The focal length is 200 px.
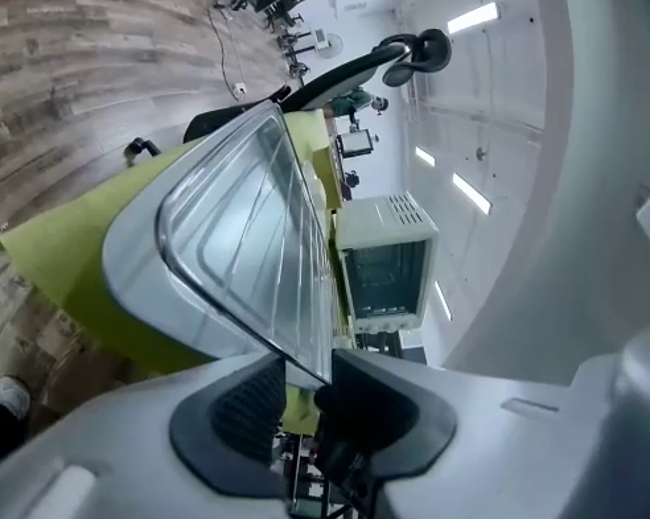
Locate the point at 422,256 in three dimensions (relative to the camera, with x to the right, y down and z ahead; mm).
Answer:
(259, -6, 508)

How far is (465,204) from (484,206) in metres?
1.146

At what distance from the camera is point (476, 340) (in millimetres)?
2251

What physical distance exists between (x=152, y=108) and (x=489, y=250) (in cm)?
464.9

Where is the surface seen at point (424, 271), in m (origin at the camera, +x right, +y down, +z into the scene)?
(0.273, 0.033, 0.521)

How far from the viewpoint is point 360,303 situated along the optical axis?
2.286 ft

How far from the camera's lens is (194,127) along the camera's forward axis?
1.602 ft

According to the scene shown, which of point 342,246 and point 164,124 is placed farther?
point 164,124

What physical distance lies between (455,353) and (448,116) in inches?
179.54

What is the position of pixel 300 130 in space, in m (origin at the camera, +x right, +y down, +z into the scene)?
(-0.048, -0.267, 0.366)

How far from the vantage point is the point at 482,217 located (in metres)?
3.158

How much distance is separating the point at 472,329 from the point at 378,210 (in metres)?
2.719

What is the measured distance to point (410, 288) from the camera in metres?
0.650

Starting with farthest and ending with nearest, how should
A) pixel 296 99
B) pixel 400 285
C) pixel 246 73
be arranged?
pixel 246 73 > pixel 400 285 > pixel 296 99

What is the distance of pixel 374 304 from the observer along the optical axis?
2.296ft

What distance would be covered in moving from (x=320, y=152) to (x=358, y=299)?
48.2 centimetres

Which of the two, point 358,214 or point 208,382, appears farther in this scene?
point 358,214

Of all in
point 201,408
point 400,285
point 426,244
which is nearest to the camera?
point 201,408

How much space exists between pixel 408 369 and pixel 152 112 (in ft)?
4.278

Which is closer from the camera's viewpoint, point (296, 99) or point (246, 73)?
point (296, 99)

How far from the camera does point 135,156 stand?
58.5 centimetres

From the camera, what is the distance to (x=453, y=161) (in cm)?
365.8

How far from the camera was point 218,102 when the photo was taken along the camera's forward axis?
45.68 inches
